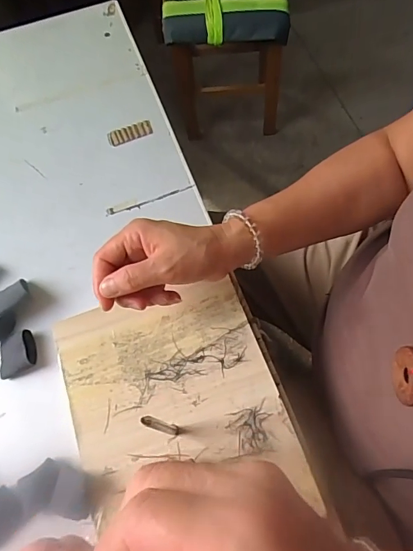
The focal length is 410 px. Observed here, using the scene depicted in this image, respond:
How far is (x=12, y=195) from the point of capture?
0.51 m

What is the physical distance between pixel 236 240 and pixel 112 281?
10.9cm

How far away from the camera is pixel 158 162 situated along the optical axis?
20.16 inches

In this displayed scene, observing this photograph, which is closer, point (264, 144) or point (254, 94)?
point (254, 94)

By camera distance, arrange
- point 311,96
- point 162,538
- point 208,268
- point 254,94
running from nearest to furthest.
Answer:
point 162,538 < point 208,268 < point 254,94 < point 311,96

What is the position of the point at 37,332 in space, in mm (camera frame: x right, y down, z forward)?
(-176, 59, 447)

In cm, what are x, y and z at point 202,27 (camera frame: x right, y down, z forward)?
(-1.0, -63.0, 99.8)

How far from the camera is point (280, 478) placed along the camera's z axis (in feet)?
0.45

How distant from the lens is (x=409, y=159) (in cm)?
36.3

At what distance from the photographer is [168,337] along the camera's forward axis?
1.366ft

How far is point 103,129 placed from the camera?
538mm

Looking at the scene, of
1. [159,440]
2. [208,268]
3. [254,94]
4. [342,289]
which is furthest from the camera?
[254,94]

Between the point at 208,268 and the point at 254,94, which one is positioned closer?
the point at 208,268

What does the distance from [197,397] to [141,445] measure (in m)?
0.06

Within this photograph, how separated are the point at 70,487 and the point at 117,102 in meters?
0.46

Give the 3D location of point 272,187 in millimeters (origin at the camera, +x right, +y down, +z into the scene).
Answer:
(223, -297, 1352)

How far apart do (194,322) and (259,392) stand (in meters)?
0.09

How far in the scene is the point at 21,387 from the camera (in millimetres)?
433

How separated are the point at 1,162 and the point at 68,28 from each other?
23.8 cm

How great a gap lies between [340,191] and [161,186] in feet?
0.73

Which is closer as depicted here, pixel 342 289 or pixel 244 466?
pixel 244 466

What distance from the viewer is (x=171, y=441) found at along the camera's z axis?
0.38 metres

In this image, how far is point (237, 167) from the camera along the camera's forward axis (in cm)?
137.2
